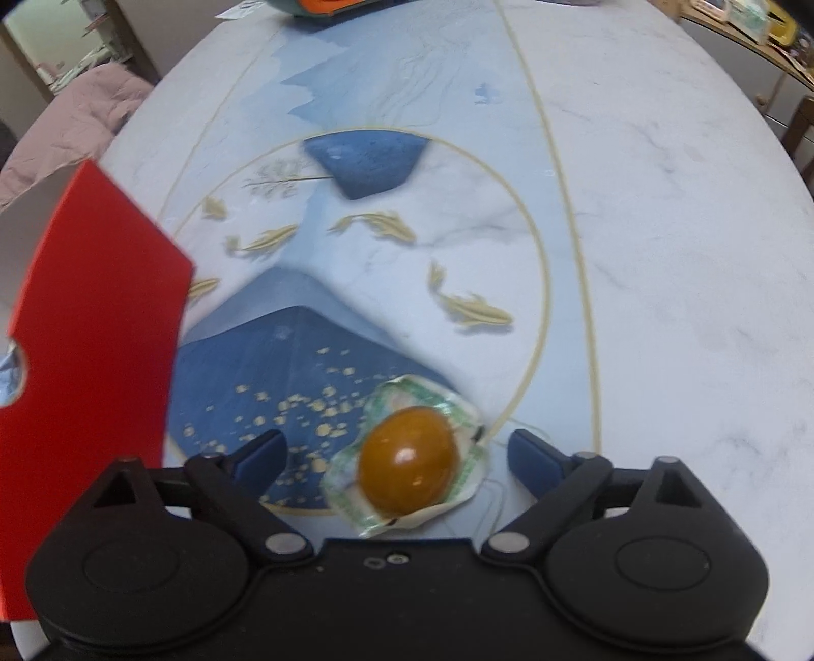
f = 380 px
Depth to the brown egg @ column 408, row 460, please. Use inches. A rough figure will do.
5 inches, roughly.
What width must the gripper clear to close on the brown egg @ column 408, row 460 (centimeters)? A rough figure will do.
Somewhere near 4 centimeters.
